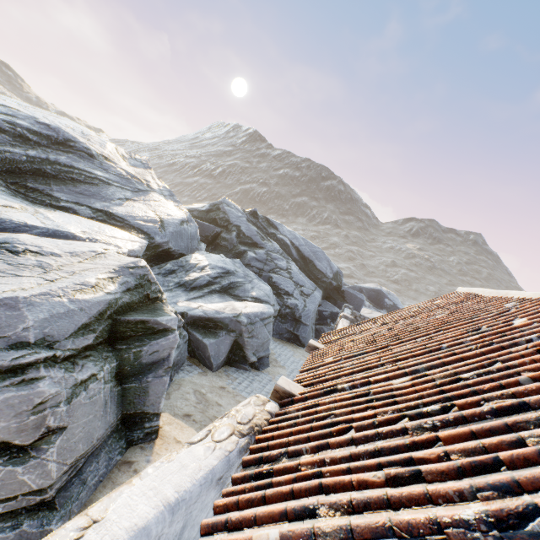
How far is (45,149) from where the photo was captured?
38.0ft

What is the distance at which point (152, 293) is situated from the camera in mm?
6820

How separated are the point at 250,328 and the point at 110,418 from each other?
6363 millimetres

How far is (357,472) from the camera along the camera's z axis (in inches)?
77.6

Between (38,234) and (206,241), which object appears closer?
(38,234)

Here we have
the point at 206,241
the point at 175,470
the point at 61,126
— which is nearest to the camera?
the point at 175,470

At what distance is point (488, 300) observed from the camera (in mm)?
5516

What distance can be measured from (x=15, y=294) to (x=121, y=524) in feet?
11.8

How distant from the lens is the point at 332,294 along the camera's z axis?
72.9 feet

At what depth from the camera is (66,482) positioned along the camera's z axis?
412cm

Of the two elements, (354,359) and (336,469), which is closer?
(336,469)

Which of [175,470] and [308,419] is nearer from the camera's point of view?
[175,470]

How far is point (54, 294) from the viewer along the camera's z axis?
4.23 m

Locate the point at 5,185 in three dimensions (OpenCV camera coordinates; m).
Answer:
(-9.36, -3.00, 9.55)

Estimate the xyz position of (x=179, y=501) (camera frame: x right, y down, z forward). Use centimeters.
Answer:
(-70, 178, 207)

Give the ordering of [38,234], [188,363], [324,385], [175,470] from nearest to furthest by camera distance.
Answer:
[175,470] < [324,385] < [38,234] < [188,363]

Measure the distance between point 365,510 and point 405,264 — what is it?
8458cm

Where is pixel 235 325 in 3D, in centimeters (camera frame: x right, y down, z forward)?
(-134, 217, 1058)

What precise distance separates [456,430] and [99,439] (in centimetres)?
542

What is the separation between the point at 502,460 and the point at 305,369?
12.6ft

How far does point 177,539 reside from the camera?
7.40ft

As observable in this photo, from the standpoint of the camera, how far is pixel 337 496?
1.73 m

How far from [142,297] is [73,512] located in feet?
12.5
